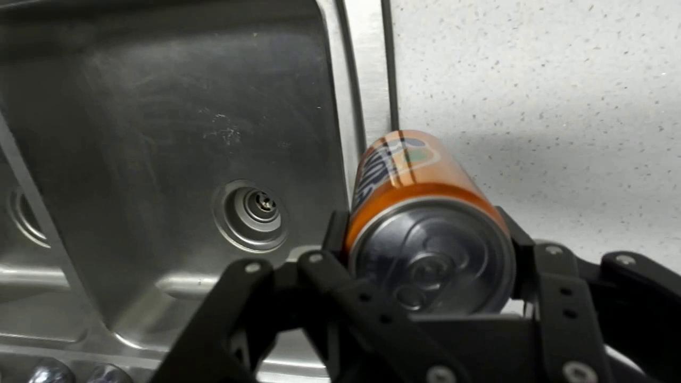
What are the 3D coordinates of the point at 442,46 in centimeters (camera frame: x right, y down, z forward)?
(7.2, -10.7, 28.4)

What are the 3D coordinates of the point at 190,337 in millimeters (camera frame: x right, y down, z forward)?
(-35, 33, 90)

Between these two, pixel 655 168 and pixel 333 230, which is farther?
pixel 655 168

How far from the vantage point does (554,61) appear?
0.273 meters

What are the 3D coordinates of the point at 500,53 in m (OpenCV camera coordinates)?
(0.112, -0.099, 0.278)

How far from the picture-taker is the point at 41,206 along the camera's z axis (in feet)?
1.392

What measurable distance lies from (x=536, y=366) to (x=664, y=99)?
0.279 m

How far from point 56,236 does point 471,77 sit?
468mm

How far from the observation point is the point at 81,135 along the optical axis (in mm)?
469

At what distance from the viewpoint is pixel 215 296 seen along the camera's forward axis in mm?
105

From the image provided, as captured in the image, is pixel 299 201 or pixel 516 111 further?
pixel 299 201

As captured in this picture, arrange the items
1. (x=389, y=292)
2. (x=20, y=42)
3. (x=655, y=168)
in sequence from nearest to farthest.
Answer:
(x=389, y=292), (x=655, y=168), (x=20, y=42)

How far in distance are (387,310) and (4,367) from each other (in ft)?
2.405

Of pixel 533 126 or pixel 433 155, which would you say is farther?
pixel 533 126

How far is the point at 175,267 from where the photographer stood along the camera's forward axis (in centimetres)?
57.0

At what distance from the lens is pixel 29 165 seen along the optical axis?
0.408 metres

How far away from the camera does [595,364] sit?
0.072 metres

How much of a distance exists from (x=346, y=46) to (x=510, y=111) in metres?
0.133

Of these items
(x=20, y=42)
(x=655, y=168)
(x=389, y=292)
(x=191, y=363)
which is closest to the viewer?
(x=191, y=363)

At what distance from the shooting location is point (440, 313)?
14.0cm

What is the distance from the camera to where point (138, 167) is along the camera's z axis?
1.691 feet

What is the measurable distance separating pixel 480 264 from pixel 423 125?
19.3 cm

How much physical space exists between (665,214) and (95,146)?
592 mm
